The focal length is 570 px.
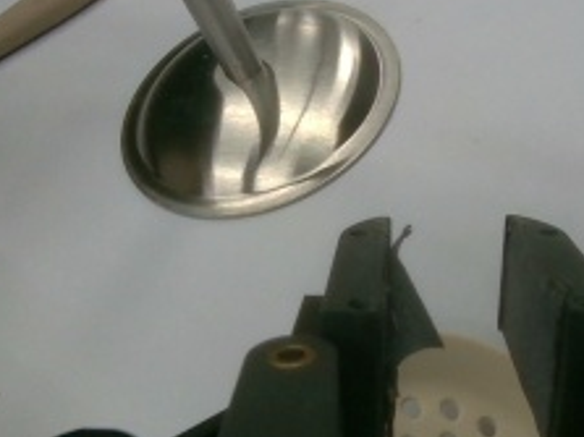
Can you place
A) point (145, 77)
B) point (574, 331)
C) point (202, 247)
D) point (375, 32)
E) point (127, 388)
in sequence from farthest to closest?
point (145, 77) → point (375, 32) → point (202, 247) → point (127, 388) → point (574, 331)

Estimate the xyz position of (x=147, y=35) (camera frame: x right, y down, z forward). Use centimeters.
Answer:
(-8.6, -11.2, 36.9)

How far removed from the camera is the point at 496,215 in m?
0.223

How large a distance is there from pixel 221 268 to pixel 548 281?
19.4cm

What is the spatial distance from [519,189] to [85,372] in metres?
0.195

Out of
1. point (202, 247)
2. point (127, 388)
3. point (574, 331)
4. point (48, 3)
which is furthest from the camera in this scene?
point (48, 3)

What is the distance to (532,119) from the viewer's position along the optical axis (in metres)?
0.242

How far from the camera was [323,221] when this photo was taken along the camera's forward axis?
0.251 meters

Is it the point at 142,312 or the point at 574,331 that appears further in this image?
the point at 142,312

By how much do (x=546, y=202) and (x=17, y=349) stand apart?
0.235m

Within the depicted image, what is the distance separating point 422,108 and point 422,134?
1.6 cm

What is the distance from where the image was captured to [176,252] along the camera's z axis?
0.884 feet

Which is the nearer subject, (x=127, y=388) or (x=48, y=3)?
(x=127, y=388)

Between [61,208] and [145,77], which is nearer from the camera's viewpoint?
[61,208]

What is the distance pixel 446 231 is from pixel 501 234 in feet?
0.073

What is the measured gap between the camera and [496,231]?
21.9 cm

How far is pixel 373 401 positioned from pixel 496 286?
0.483ft

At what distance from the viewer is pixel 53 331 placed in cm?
26.9

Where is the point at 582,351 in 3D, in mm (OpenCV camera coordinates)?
(37, 17, 68)

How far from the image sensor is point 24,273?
294 mm

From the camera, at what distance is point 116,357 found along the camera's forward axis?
0.822ft

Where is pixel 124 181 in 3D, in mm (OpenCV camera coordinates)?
(-82, -18, 306)

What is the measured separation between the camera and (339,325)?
0.075 meters
